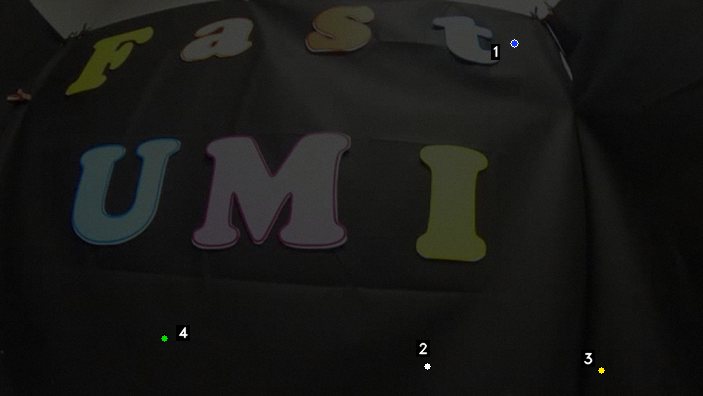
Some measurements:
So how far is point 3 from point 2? 38.1cm
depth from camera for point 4 74.4cm
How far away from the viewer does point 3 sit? 59.2cm
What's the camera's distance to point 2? 68.8cm
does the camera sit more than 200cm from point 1 no
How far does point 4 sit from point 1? 142.8cm
